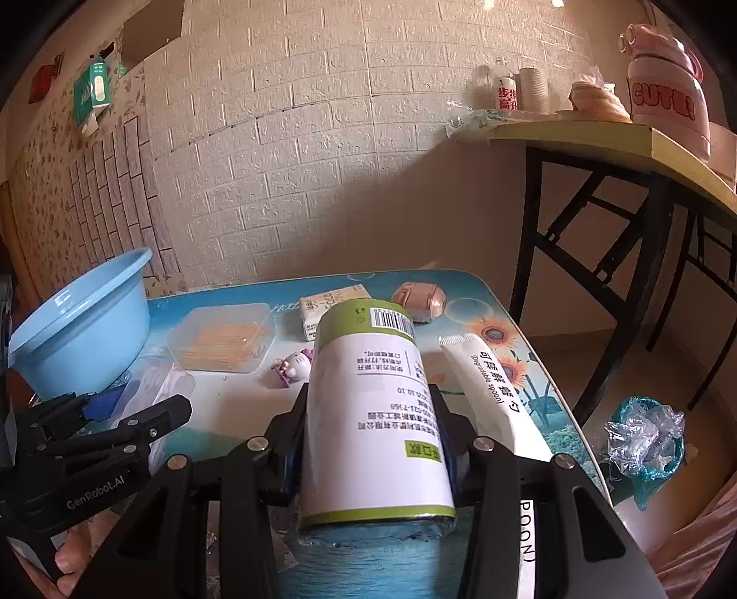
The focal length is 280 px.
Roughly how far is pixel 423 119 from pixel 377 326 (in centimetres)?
67.4

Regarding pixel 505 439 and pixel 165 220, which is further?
pixel 165 220

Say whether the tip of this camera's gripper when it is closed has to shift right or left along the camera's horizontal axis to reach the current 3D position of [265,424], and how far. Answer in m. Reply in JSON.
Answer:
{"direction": "left", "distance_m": 0.067}

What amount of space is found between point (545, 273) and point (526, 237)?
0.822 ft

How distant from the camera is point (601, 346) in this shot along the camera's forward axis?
0.89m

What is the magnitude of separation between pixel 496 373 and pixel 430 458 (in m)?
0.10

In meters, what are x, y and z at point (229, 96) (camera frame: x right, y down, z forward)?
(-0.372, -0.584, 0.506)

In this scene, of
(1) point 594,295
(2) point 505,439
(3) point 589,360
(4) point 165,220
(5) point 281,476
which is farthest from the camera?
(3) point 589,360

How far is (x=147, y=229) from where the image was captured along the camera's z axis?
0.71 m

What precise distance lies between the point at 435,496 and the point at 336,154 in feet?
2.37

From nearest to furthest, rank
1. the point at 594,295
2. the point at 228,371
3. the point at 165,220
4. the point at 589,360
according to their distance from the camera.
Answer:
the point at 228,371
the point at 594,295
the point at 165,220
the point at 589,360

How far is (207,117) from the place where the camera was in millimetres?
535

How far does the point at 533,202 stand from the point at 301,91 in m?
0.62

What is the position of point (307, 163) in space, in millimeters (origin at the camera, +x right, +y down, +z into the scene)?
(-159, -389, 630)

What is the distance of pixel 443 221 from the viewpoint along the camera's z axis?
702 millimetres

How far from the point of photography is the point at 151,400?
175mm

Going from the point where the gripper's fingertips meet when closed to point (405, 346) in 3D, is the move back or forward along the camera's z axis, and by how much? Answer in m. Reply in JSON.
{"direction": "back", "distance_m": 0.027}

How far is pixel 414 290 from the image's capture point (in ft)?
0.79

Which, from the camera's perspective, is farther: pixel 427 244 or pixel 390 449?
pixel 427 244

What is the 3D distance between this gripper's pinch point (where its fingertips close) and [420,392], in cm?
4.6

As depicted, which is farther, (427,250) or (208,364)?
(427,250)

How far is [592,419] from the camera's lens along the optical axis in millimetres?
638

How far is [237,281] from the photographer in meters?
0.82

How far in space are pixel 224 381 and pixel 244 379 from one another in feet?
0.06

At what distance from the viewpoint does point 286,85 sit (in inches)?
19.93

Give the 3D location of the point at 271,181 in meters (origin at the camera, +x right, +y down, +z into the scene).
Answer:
(-0.261, -0.358, 0.653)

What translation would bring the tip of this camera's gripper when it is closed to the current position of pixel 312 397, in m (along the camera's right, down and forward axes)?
(-0.020, -0.009, -0.038)
